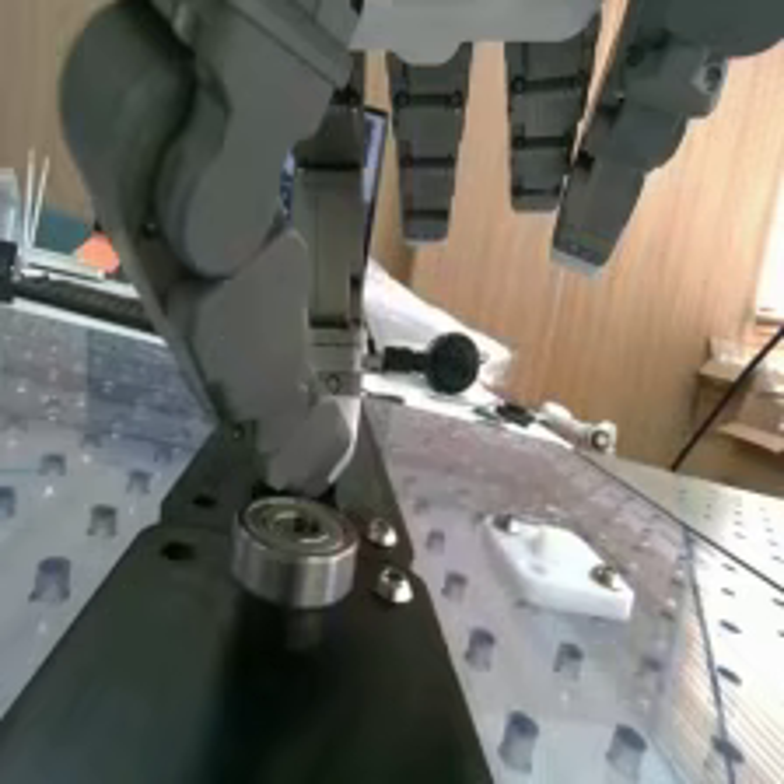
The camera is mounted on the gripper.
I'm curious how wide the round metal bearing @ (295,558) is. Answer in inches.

0.9 inches

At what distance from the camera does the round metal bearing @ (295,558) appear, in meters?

0.083 meters

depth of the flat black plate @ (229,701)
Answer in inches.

2.9 inches

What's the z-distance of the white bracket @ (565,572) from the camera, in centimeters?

15.2 centimeters

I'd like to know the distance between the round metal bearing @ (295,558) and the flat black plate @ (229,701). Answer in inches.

0.8 inches

